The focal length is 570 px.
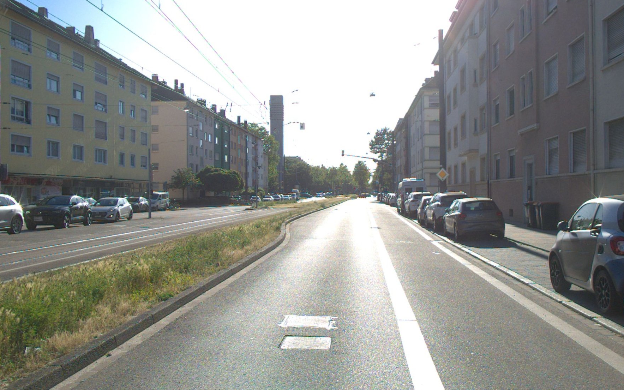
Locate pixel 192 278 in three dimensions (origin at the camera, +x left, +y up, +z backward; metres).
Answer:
(1.86, -1.24, -8.94)

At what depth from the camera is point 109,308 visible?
6.65m

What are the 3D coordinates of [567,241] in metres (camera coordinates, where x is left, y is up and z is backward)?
(-4.11, -0.71, -9.06)

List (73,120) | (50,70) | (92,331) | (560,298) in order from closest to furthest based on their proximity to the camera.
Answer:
(92,331) < (560,298) < (50,70) < (73,120)

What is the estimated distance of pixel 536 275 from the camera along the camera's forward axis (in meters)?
11.3

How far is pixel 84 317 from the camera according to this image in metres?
6.06

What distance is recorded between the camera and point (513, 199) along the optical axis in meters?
29.2

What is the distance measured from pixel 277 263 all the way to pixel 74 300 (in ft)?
20.8

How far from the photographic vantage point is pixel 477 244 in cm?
1808

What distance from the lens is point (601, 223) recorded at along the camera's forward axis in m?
8.23

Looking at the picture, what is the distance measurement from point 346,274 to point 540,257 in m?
5.79

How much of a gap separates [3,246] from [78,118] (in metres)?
40.5

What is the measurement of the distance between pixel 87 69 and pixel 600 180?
51.4 m

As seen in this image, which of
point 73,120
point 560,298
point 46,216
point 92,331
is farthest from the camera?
point 73,120

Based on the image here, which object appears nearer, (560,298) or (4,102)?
(560,298)

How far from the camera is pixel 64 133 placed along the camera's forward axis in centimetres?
5278

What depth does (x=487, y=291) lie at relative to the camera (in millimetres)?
9519

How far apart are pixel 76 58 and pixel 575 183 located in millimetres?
48593

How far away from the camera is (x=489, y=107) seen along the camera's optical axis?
1345 inches

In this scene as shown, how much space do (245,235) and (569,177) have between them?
42.1ft

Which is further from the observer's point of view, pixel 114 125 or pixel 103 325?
pixel 114 125

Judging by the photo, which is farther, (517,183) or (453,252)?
(517,183)

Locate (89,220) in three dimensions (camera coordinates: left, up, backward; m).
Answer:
(11.97, -1.32, -31.07)
